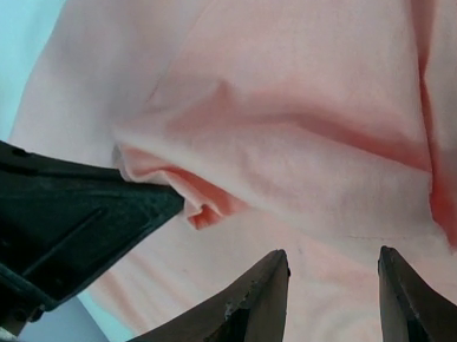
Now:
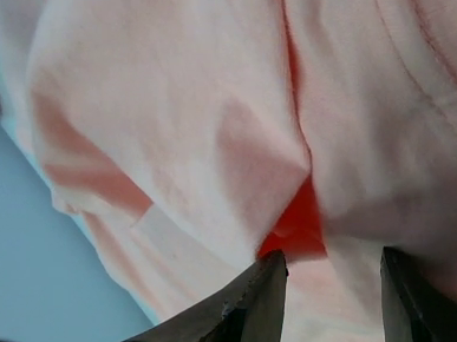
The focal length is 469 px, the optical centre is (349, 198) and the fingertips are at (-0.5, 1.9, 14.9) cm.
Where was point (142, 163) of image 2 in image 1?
[231, 168]
